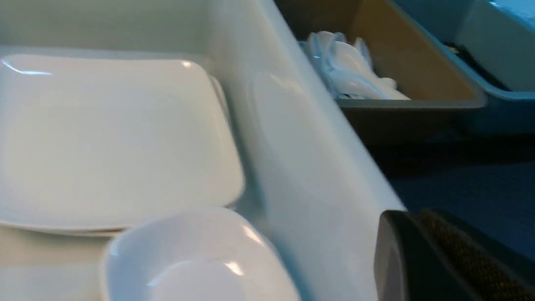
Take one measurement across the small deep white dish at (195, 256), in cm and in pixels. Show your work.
Real size ≈ 13.2 cm
Edges: (104, 254), (275, 254)
Apparent size = 275 - 104 = 171 px
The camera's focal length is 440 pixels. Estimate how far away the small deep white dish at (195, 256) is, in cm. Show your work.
Distance = focal length * real size / apparent size = 440 * 13.2 / 171 = 34.0 cm
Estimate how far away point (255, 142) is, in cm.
46.7
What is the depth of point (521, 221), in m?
0.477
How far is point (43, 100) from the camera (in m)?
0.487
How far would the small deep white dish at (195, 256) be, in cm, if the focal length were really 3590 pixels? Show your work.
Distance = focal length * real size / apparent size = 3590 * 13.2 / 171 = 277.1 cm
